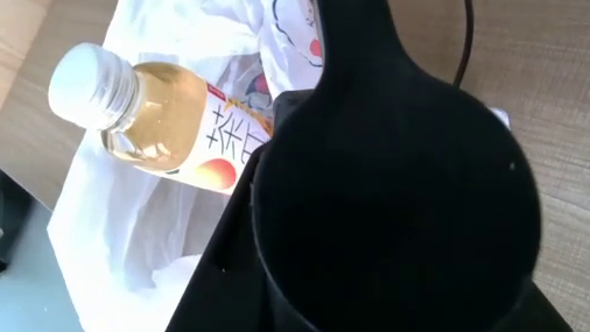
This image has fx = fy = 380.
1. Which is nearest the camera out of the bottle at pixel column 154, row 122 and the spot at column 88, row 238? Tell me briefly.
Pretty sure it's the bottle at pixel column 154, row 122.
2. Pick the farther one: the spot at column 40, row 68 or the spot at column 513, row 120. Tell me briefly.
The spot at column 40, row 68 is further away.
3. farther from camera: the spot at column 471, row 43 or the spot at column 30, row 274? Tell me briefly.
The spot at column 30, row 274 is the more distant one.
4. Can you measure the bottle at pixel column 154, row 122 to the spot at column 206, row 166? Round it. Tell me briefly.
Best guess: 4 centimetres.
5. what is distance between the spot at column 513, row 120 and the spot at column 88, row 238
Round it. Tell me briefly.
Best guess: 36 centimetres.
